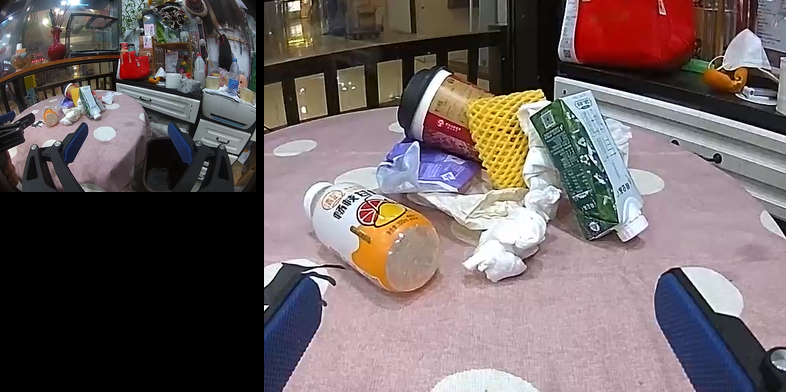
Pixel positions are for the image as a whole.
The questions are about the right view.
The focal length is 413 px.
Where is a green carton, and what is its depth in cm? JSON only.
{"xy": [585, 162], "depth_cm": 32.5}
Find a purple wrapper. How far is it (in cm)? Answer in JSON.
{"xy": [431, 171], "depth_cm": 39.0}
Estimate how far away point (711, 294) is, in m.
0.268
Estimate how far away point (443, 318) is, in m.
0.265
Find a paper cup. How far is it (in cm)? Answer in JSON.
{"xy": [434, 115], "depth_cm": 41.4}
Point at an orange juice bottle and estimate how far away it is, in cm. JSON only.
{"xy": [375, 230], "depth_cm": 26.7}
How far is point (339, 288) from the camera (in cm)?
29.1
